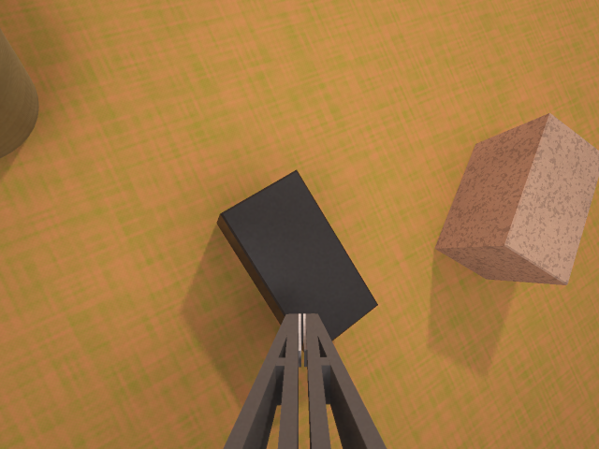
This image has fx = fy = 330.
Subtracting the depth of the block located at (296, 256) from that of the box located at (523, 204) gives one inch.
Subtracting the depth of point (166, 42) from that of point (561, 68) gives four inches.
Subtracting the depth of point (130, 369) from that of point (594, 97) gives five inches.
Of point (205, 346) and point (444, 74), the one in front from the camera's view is point (205, 346).
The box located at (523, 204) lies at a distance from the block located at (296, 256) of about five inches.
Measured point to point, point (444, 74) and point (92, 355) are eleven inches apart.
